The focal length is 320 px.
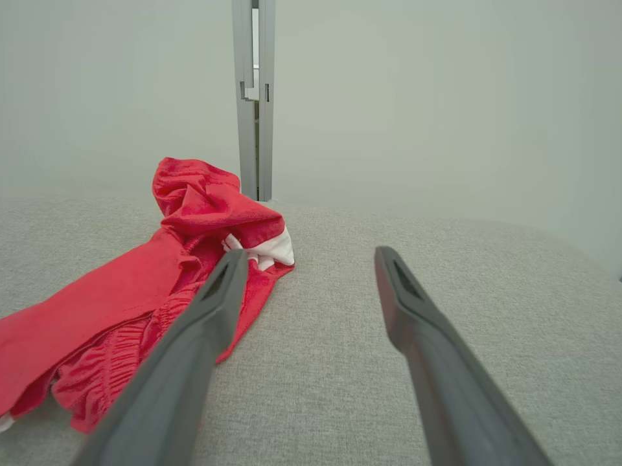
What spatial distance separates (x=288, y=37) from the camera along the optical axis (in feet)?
2.038

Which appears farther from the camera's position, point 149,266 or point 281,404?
point 149,266

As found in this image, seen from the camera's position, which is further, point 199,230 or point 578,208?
point 578,208

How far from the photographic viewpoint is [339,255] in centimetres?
35.1

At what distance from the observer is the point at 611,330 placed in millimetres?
297

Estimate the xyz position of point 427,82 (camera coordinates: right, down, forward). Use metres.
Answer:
(0.234, -0.302, 0.646)

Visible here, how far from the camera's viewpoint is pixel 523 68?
0.625 metres

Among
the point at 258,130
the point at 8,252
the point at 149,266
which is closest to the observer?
the point at 149,266

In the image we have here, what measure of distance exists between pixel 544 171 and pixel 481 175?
13.6 centimetres

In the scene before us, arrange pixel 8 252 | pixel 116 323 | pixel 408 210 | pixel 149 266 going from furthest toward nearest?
pixel 408 210
pixel 8 252
pixel 149 266
pixel 116 323

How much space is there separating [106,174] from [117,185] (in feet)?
0.119

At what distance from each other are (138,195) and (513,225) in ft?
1.850

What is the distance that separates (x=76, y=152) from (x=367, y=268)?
2.630ft

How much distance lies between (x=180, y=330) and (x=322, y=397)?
0.539 feet

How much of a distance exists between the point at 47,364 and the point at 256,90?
629 mm

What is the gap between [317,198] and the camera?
0.780 meters

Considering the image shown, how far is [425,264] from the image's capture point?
0.352m

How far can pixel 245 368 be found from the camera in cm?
22.1

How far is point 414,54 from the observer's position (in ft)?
2.046

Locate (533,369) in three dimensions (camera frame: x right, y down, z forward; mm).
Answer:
(170, 105, 247)

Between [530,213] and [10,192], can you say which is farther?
[530,213]

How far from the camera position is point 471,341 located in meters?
0.263

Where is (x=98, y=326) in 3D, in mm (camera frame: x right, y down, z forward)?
(-128, 57, 187)
